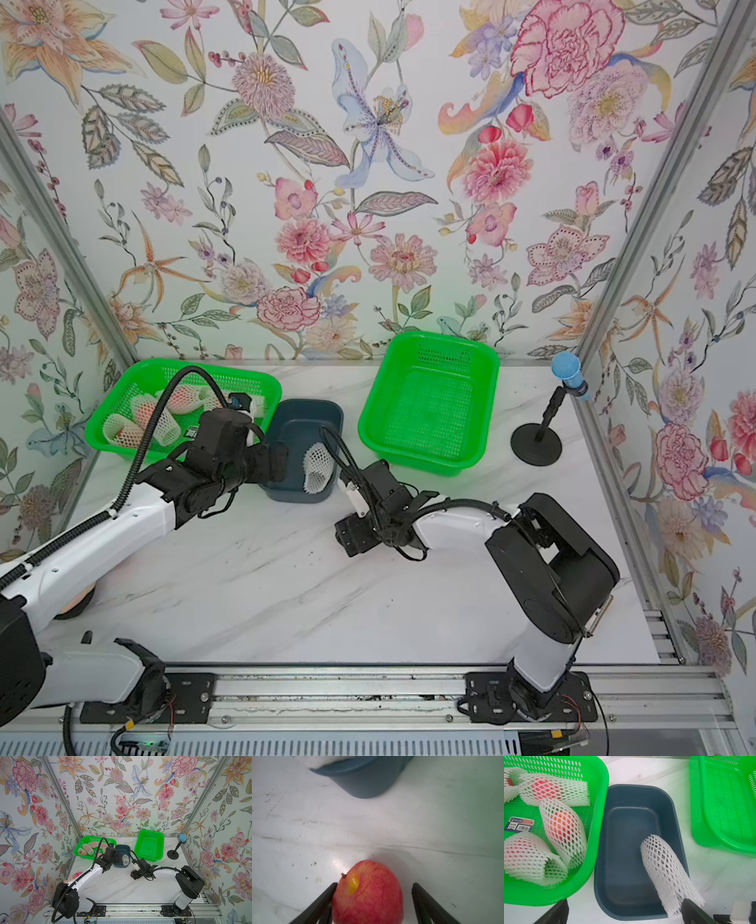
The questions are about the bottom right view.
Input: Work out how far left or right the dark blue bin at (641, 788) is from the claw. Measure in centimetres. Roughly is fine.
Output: 3 cm to the right
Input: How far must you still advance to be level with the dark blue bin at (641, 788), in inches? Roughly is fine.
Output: 9 in
